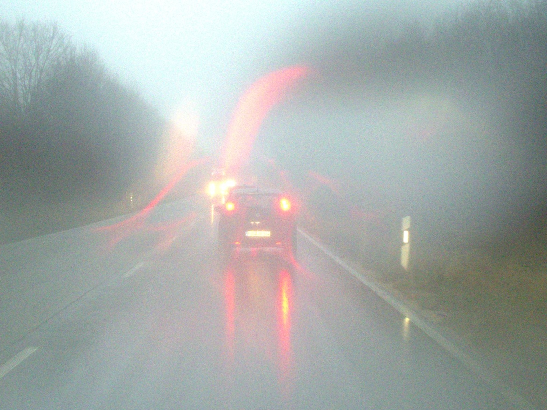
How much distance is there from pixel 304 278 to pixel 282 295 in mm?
557

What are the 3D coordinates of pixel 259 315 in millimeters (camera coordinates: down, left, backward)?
(2223, 285, -23804)

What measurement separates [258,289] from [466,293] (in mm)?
8533

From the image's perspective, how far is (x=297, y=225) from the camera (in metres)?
23.8

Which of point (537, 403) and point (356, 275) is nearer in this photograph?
point (537, 403)

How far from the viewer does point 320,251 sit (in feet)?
78.5

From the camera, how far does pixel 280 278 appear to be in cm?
2377

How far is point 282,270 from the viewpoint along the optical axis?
23.8 meters

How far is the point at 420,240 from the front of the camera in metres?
19.0

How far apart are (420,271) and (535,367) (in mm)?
9058

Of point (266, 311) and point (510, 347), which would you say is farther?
point (266, 311)

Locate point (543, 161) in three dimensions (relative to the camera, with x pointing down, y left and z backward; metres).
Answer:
(-1.12, -6.96, -30.30)

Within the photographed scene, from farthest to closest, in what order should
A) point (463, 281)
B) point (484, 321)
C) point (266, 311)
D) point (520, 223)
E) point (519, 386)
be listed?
point (520, 223) > point (266, 311) > point (463, 281) > point (484, 321) > point (519, 386)

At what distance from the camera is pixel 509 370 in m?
9.83

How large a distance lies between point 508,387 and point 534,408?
90cm

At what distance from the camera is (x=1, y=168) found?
49.0m

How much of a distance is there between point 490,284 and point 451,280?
213 centimetres

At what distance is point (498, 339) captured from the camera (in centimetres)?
1144

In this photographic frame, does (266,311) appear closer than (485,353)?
No

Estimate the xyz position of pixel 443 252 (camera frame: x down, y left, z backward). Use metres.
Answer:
(0.75, -2.74, -18.89)

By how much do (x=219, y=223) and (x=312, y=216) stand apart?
6.22 feet

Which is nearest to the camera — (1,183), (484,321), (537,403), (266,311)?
(537,403)

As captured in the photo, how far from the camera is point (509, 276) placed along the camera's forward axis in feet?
62.2
